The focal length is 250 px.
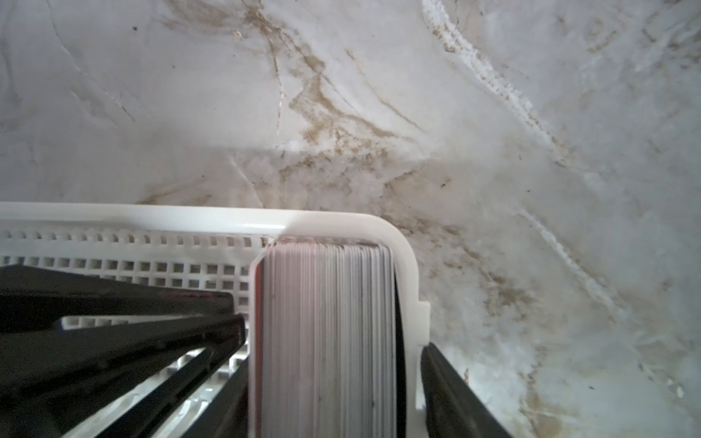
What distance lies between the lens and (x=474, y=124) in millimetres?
130

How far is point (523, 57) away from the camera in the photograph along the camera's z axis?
131 millimetres

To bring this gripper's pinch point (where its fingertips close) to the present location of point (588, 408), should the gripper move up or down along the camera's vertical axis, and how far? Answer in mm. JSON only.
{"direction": "down", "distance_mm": 35}

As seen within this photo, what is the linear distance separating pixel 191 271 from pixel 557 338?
0.627 ft

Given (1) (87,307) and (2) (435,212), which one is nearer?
(1) (87,307)

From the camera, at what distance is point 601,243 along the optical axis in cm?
12.2

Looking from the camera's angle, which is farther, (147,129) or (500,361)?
(147,129)

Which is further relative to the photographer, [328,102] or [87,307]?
[328,102]

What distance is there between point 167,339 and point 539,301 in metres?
0.16

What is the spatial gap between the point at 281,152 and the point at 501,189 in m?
0.12

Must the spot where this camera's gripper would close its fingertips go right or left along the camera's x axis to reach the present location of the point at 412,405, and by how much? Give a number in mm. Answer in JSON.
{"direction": "right", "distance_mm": 20}

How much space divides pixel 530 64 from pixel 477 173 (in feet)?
0.20

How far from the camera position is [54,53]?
151 mm

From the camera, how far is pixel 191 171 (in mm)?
140

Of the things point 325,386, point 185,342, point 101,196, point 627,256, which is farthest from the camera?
point 101,196

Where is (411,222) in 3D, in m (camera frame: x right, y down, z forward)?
(0.035, 0.002, 0.130)

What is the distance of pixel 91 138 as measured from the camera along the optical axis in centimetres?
14.5

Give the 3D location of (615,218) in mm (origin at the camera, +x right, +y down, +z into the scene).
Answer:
(135, 0, 123)

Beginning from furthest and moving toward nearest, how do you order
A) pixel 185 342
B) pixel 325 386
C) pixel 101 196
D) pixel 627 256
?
pixel 101 196, pixel 627 256, pixel 185 342, pixel 325 386

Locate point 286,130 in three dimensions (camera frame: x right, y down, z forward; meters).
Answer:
(-0.033, -0.046, 0.137)

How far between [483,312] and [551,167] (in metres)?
0.08

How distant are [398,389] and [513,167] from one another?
115mm

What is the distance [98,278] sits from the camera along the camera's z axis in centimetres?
9.7

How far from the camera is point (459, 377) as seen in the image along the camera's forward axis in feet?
0.24

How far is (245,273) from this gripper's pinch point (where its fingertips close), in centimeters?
6.9

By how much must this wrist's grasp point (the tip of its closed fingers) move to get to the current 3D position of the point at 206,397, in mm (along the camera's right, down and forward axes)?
(-73, 37, 32)

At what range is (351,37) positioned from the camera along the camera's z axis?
13.8 centimetres
